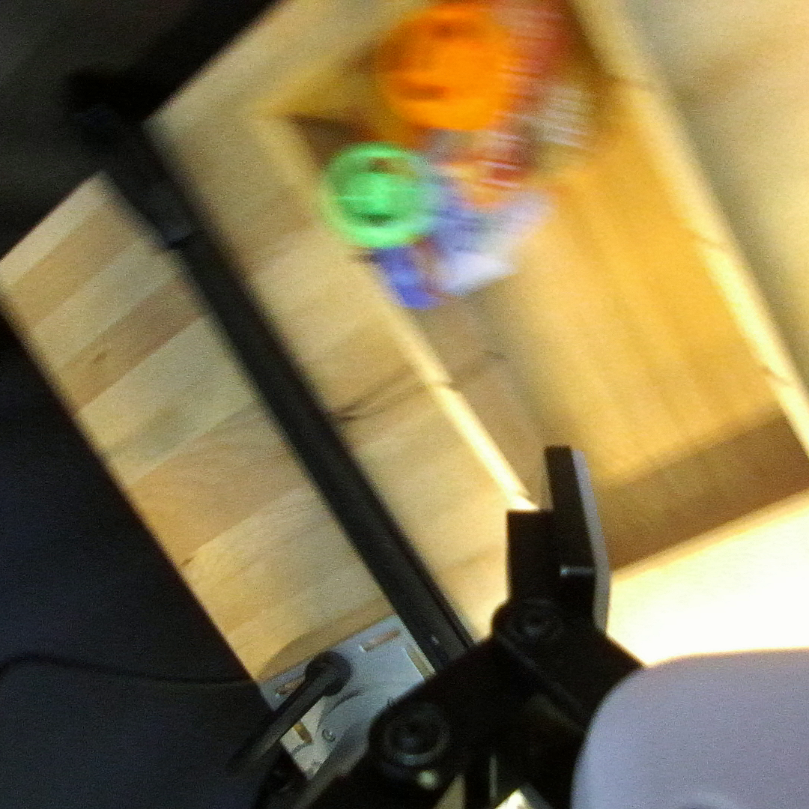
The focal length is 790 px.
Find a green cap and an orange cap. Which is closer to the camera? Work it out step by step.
Green cap: at (379, 195), depth ~ 23.8 cm
Orange cap: at (447, 70), depth ~ 21.3 cm
Depths: 21.3 < 23.8
Closer: orange cap
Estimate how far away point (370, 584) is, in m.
0.464
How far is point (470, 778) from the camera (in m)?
0.098
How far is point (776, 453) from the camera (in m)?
0.368
